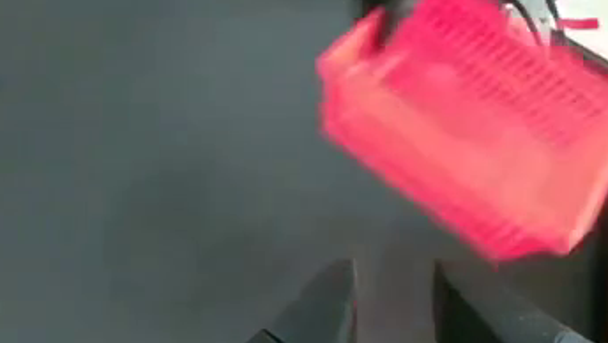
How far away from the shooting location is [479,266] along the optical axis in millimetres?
396

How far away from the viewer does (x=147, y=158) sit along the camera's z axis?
367 millimetres

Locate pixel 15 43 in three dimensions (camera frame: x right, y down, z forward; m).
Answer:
(-0.185, -0.082, 0.392)

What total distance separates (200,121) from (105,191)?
85mm

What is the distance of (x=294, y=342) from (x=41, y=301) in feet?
0.851

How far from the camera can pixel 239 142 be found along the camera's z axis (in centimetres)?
39.9

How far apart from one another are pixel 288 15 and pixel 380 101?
0.260 meters

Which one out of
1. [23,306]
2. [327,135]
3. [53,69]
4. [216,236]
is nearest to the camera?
[23,306]

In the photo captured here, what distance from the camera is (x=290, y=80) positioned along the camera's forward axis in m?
0.455

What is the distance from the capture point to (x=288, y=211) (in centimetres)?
37.6

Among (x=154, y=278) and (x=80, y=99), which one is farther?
(x=80, y=99)

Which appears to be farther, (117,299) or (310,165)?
(310,165)

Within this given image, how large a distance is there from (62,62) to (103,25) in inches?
1.93

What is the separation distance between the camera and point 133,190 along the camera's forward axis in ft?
1.148

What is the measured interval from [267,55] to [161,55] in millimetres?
82

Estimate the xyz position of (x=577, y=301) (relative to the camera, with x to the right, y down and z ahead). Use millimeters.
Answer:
(200, 95, 405)

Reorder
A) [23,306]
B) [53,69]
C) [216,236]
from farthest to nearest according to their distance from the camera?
[53,69]
[216,236]
[23,306]

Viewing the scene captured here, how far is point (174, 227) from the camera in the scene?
0.343 m

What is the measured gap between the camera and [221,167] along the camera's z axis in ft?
1.250

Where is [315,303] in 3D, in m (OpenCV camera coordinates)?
(0.002, 0.019, 0.084)

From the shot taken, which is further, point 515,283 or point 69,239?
point 515,283

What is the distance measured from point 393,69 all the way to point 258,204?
11.8cm

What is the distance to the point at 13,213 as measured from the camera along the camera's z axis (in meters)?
0.318
